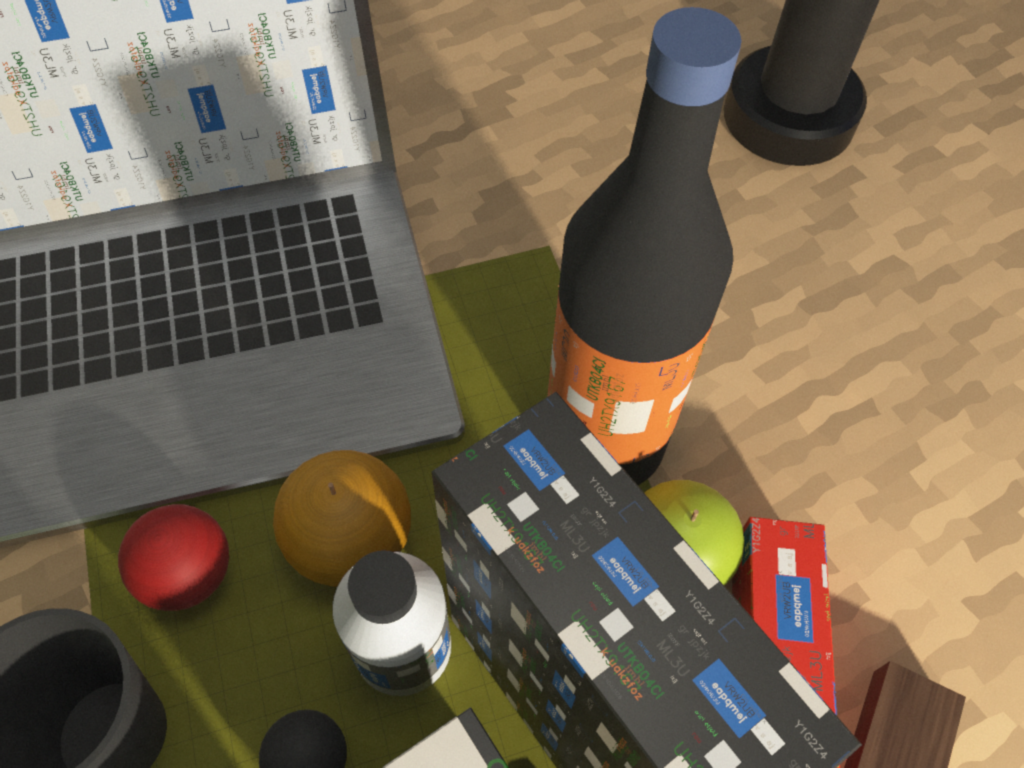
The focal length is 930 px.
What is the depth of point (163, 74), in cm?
58.3
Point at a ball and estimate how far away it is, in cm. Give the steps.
Position in the image: (303, 742)
Edges: (264, 738), (344, 738)
Size in pixels = 344 - 264 = 80 px
Physical size: about 3.8 cm
Distance from the camera = focal length * physical size / size in pixels = 930 * 3.8 / 80 = 44.2 cm
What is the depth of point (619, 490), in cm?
34.1
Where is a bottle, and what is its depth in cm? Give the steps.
Position in the image: (649, 253)
Edges: (576, 211), (731, 268)
Size in pixels = sqrt((731 - 576)^2 + (268 - 211)^2) = 165 px
Physical size: about 7.1 cm
Distance from the camera = focal length * physical size / size in pixels = 930 * 7.1 / 165 = 40.0 cm
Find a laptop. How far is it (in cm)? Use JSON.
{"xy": [200, 257], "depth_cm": 62.3}
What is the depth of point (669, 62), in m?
0.311
